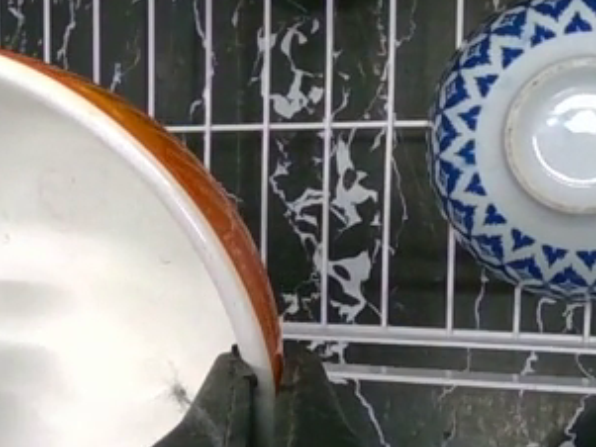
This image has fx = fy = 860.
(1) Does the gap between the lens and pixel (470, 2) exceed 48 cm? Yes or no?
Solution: no
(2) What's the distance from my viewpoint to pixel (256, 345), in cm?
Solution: 13.0 cm
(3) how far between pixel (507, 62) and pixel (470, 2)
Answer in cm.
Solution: 9.9 cm
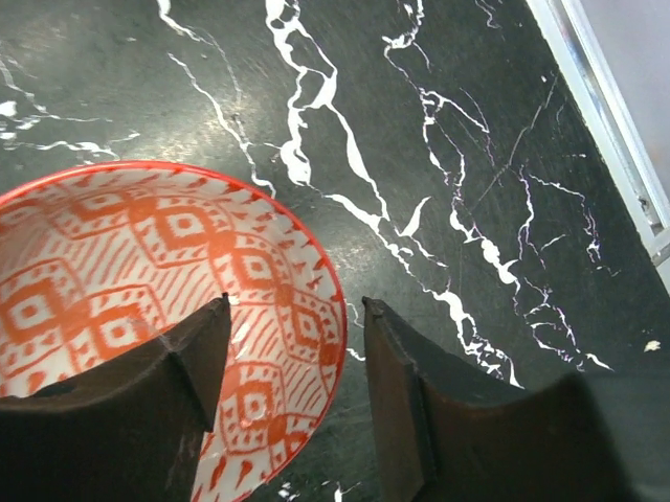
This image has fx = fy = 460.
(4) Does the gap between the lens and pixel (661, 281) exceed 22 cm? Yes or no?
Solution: yes
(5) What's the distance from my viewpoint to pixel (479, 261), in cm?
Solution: 23.9 cm
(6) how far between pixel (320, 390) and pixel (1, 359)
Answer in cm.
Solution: 9.9 cm
